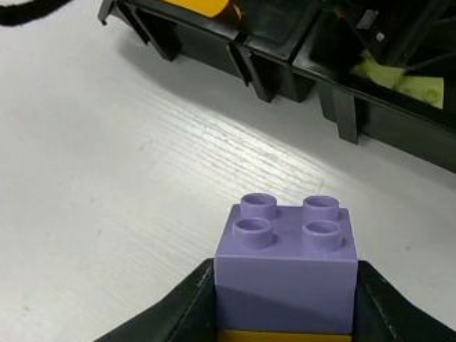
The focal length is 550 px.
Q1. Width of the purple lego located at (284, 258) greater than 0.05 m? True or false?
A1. false

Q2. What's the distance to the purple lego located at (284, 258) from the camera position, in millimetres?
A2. It's about 116 mm away.

